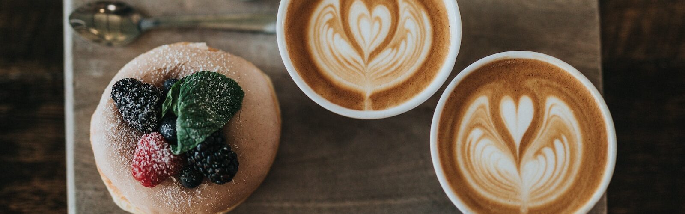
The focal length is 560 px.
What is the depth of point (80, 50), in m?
0.34
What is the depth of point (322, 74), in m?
0.28
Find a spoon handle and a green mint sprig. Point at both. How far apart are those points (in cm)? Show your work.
Spoon handle: pixel (215, 22), depth ≈ 33.3 cm
Green mint sprig: pixel (201, 106), depth ≈ 25.4 cm
Difference in the image plane ≈ 5.2 cm
Depth difference = 33.3 − 25.4 = 7.9 cm
Straight-line distance = √(difference in the image plane² + depth difference²) = √(5.2² + 7.9²) = 9.5 cm
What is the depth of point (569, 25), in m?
0.33
